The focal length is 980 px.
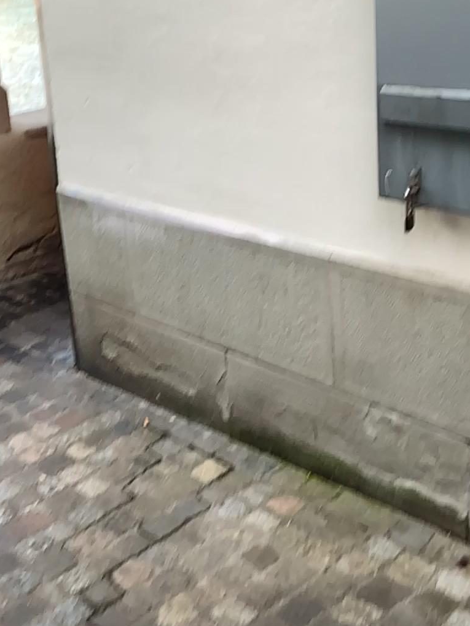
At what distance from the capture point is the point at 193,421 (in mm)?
3168

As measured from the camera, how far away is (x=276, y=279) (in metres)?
2.72

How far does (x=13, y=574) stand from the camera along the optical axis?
8.14ft

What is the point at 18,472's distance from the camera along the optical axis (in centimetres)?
295

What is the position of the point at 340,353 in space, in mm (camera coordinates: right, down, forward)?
(280, 106, 2633)

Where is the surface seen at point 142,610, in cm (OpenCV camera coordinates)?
(-22, 70, 232)

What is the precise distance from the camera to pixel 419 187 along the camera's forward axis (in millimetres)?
2239

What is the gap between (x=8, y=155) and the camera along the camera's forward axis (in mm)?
4394

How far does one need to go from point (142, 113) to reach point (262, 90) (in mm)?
529

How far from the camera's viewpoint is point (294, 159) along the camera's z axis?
2556mm

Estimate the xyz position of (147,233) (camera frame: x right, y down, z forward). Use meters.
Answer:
(-0.28, -0.25, 3.08)

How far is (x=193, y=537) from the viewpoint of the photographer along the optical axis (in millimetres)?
2564

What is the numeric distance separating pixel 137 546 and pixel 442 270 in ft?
3.42

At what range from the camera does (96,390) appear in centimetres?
346
